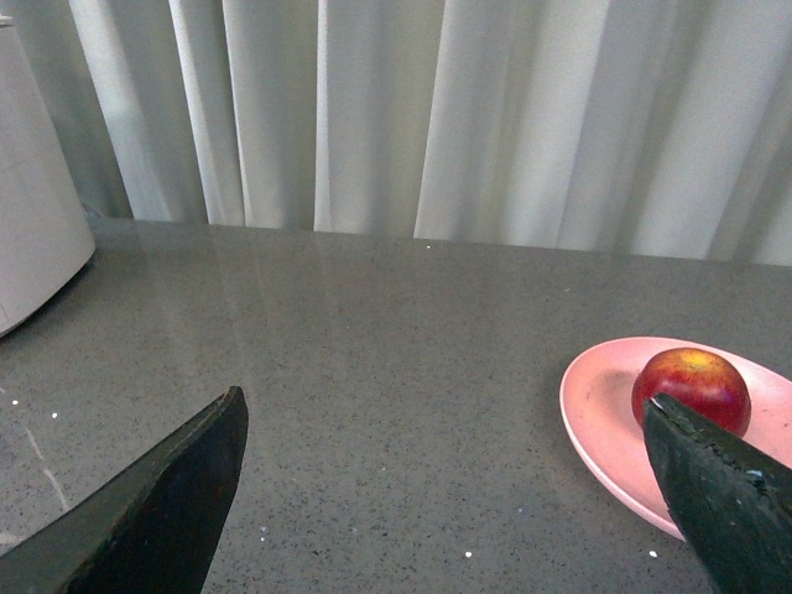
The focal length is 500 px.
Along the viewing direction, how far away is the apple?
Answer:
approximately 36.6 cm
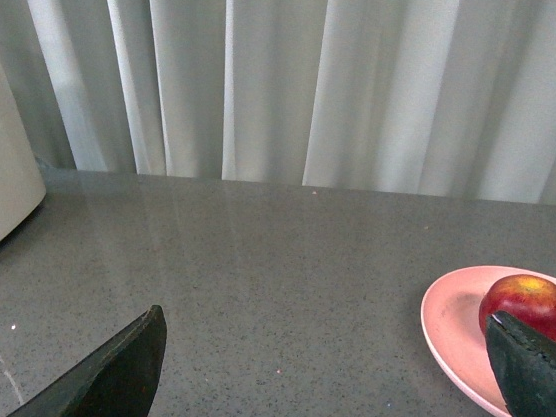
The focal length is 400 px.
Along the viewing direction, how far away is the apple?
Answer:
approximately 36.6 cm
